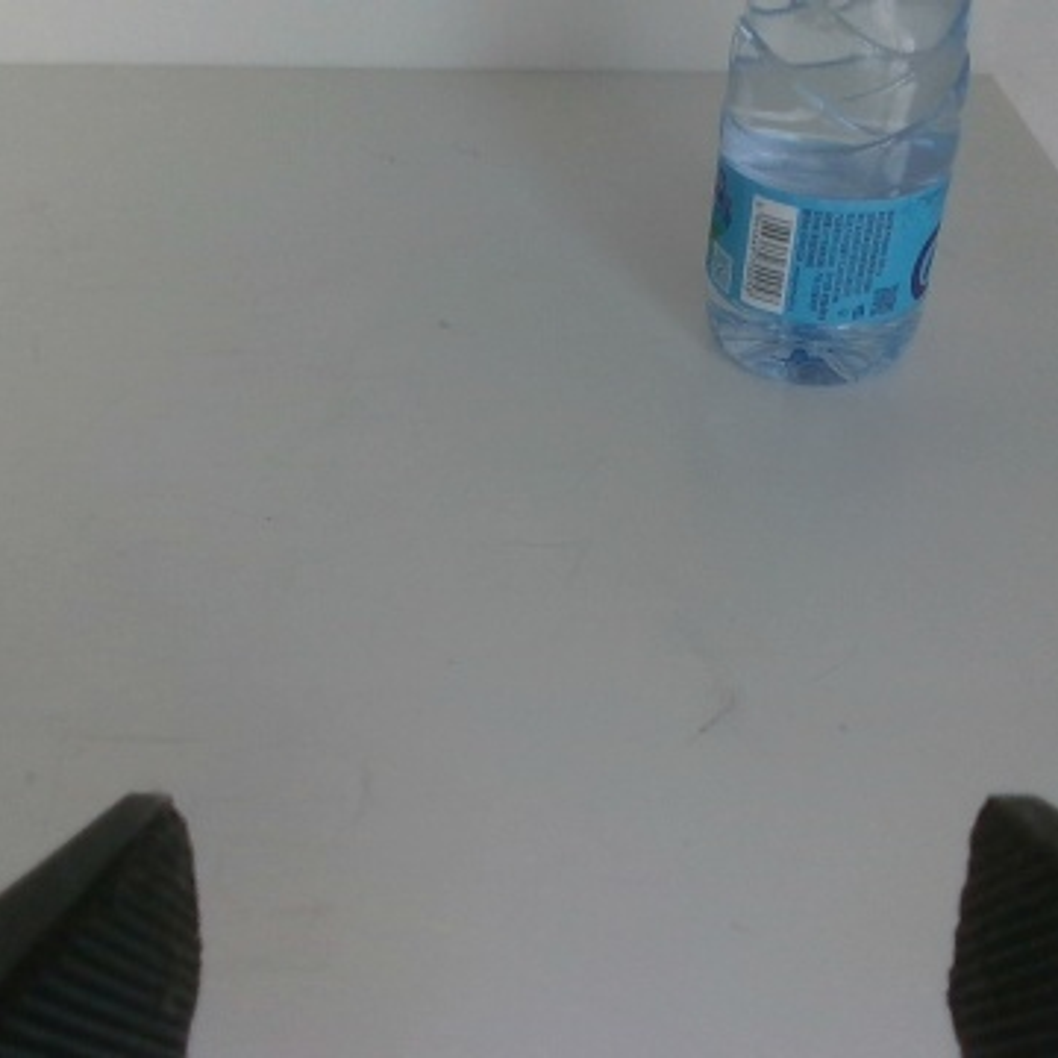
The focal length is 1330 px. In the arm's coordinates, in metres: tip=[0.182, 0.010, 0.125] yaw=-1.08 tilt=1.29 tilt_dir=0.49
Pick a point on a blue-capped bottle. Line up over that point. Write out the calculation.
Blue-capped bottle: at (850, 69)
Spot straight below the gripper: below the image
Offset right in the image ≈ 0.076 m
Offset up in the image ≈ 0.265 m
Image right, in the arm's axes = (cos(yaw), sin(yaw)) = (cos(-1.08), sin(-1.08)) = (0.471, -0.882)
Image up, in the arm's axes = (-sin(yaw), cos(yaw)) = (0.882, 0.471)
Move = offset right × image right + offset up × image up = 0.076 × (0.471, -0.882) + 0.265 × (0.882, 0.471) = (0.270, 0.058) m
Goal = tip + move = (0.182, 0.010) + (0.270, 0.058) = (0.452, 0.068) m
Length of the move = √(0.270² + 0.058²) = 0.276 m
Lined up already (within 0.02 m)? 0.276 ≥ 0.02, so no
